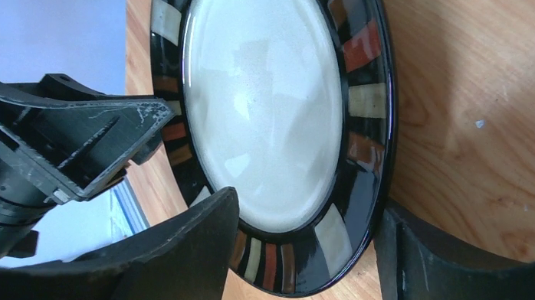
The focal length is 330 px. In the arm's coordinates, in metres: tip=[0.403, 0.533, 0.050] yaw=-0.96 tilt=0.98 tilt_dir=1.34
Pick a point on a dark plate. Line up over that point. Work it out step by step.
Dark plate: at (293, 262)
Spot straight below the gripper: (326, 187)
Offset right in the picture ≈ -0.020 m
Offset up in the picture ≈ -0.047 m
Picture right, in the arm's axes = (cos(yaw), sin(yaw)) = (cos(-0.96), sin(-0.96)) = (0.574, -0.819)
Picture up, in the arm's axes = (-sin(yaw), cos(yaw)) = (0.819, 0.574)
Move = offset right × picture right + offset up × picture up = -0.020 × (0.574, -0.819) + (-0.047) × (0.819, 0.574) = (-0.050, -0.011) m
New position = tip + move = (0.403, 0.533) + (-0.050, -0.011) = (0.353, 0.522) m
Length of the move = √((-0.050)² + (-0.011)²) = 0.051 m
Lined up already (within 0.02 m)? 0.051 ≥ 0.02, so no
